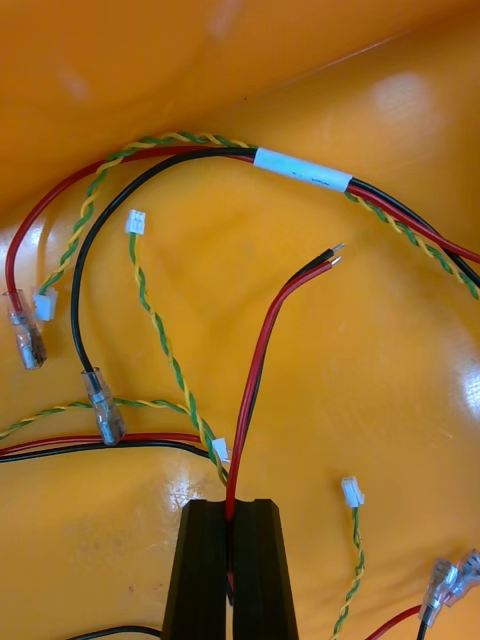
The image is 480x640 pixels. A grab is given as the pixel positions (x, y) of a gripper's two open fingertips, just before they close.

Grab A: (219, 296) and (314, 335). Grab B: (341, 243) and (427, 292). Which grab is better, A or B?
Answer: A

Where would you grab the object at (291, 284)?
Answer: [[234, 274], [318, 330]]

